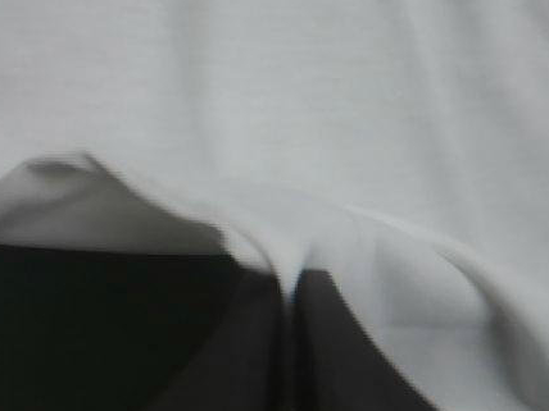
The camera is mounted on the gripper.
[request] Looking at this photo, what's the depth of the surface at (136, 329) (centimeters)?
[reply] 17.5 cm from the camera.
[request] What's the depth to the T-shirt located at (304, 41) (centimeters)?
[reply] Roughly 18.3 cm from the viewpoint.
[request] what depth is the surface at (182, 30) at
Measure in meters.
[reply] The surface at (182, 30) sits about 0.173 m away.
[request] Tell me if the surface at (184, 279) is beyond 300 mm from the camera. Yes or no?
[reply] No
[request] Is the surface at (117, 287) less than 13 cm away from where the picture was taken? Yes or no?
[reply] No
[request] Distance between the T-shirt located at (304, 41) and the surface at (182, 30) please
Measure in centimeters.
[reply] About 3.6 cm, straight-line.
